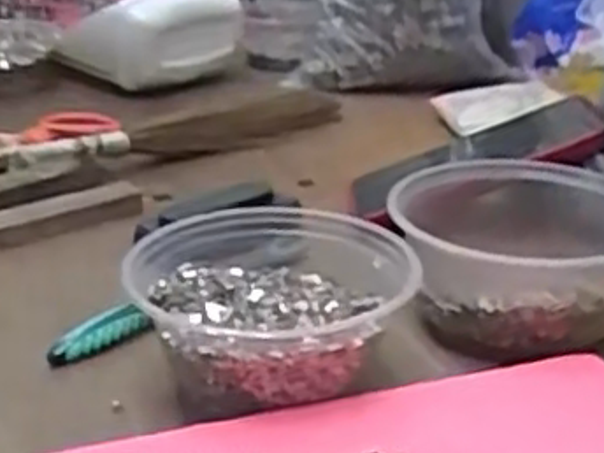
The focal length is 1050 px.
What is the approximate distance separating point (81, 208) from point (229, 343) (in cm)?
27.2

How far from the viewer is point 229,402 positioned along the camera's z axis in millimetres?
460

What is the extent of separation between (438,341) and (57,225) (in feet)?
0.882

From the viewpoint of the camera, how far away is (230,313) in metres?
0.479

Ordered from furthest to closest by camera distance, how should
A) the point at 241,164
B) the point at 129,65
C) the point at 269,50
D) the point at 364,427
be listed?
1. the point at 269,50
2. the point at 129,65
3. the point at 241,164
4. the point at 364,427

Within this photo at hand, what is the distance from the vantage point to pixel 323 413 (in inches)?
17.86

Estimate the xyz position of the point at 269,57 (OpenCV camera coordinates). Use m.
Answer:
(-0.032, -0.167, 1.034)

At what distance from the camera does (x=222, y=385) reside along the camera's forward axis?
45.6cm

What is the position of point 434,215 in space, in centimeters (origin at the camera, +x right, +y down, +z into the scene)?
(8.1, -0.7, 65.6)

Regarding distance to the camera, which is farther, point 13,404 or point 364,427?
point 13,404

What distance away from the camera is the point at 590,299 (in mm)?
504

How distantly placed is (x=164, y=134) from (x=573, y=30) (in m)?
0.355

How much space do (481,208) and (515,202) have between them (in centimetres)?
2.5

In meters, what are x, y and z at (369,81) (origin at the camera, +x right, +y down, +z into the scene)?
(0.061, -0.131, 0.957)

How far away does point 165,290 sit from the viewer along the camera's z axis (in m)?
0.496

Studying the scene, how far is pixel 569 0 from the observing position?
870 mm

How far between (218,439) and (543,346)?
16.8 cm

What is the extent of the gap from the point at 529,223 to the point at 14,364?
1.161 feet

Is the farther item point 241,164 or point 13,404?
point 241,164

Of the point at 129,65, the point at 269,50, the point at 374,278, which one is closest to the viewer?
the point at 374,278

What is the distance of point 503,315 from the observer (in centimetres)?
50.5

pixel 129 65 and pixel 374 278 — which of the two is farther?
pixel 129 65

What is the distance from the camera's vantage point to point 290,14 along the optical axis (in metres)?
1.091
